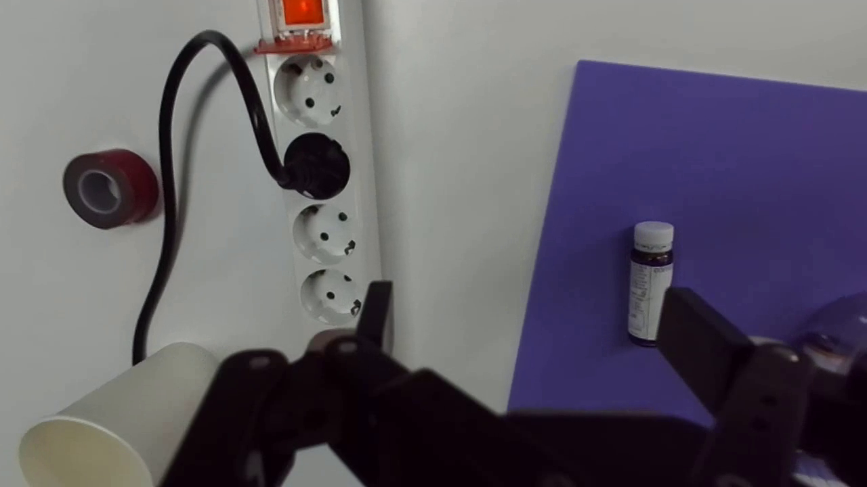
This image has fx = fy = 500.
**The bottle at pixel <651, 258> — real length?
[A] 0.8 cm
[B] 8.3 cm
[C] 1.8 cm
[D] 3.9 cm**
B

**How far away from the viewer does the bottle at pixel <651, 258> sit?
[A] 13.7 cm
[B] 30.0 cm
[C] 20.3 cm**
B

